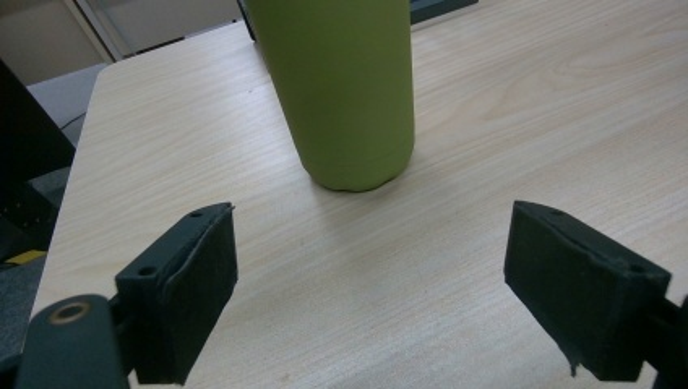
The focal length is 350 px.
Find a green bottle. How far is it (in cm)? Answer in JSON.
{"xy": [333, 42], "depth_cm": 14.4}
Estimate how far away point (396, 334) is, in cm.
14.3
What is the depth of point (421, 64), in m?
0.297
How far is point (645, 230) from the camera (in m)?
0.156
